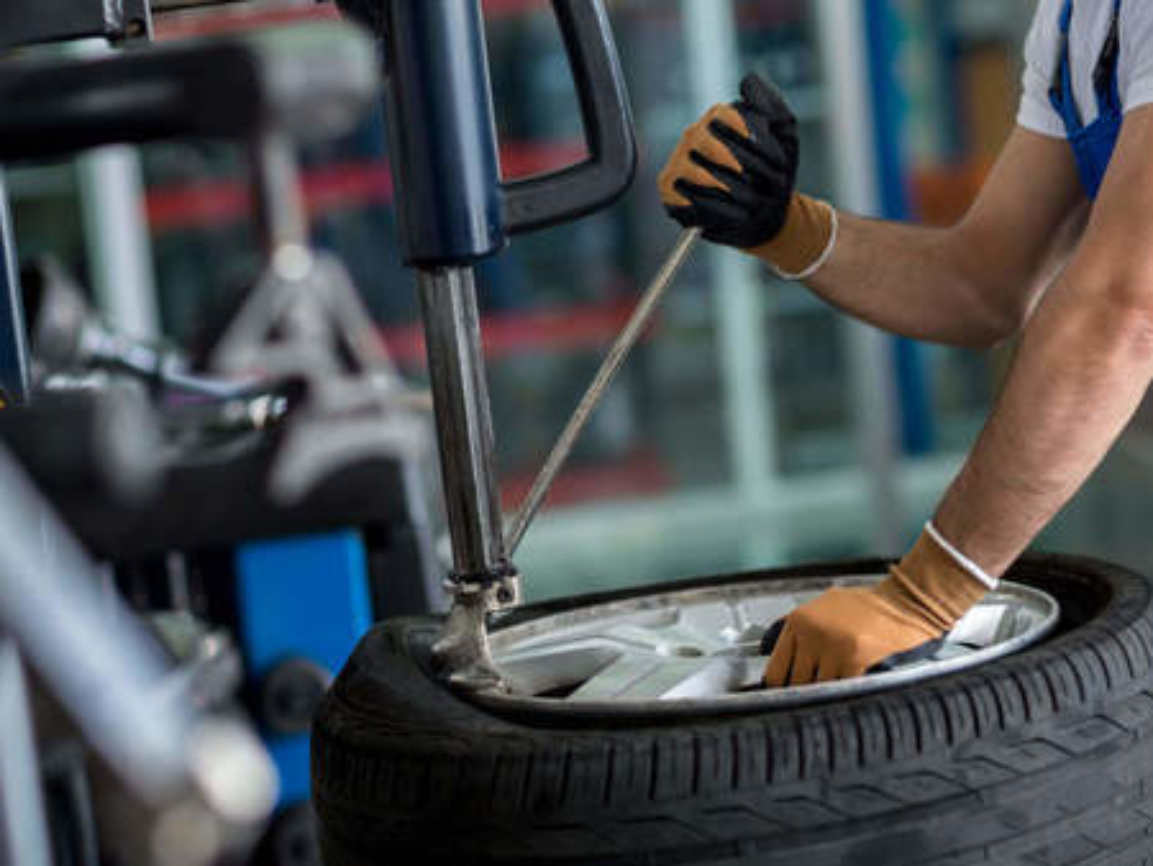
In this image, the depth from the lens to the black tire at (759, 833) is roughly 1.62 meters.
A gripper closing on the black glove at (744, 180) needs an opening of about 0.11 meters.
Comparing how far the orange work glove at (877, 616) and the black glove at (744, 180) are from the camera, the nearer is the orange work glove.
